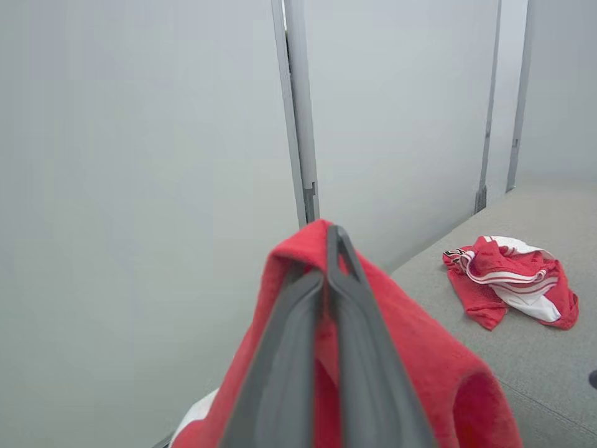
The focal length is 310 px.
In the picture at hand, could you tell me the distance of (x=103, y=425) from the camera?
601mm

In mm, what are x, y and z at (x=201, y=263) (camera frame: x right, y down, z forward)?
(-193, 79, 637)

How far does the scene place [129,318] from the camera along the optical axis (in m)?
0.580

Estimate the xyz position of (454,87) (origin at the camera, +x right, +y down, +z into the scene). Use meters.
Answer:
(0.564, -0.495, 1.021)

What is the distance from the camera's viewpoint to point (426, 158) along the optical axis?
104.4 cm

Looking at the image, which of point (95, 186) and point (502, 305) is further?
point (95, 186)

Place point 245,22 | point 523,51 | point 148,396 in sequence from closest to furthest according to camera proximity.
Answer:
point 245,22
point 148,396
point 523,51

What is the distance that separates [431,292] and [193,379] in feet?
1.803

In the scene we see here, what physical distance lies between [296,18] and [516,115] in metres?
1.090

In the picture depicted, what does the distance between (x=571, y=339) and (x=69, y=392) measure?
80.2cm

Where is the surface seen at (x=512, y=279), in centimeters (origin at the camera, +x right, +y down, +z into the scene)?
(32.5, 8.6, 42.7)

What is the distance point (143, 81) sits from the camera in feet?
1.601

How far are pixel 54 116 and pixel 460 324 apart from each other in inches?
26.19

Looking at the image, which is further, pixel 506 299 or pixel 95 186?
pixel 95 186

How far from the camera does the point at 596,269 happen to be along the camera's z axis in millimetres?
498

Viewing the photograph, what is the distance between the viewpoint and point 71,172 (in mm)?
469

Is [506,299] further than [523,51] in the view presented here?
No

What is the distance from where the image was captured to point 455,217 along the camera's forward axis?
133.8 cm

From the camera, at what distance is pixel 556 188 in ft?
2.995

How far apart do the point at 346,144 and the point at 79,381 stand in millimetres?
736

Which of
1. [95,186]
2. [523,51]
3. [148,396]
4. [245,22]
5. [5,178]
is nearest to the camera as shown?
[5,178]

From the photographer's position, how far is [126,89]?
0.477 m

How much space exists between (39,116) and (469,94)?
1.275m
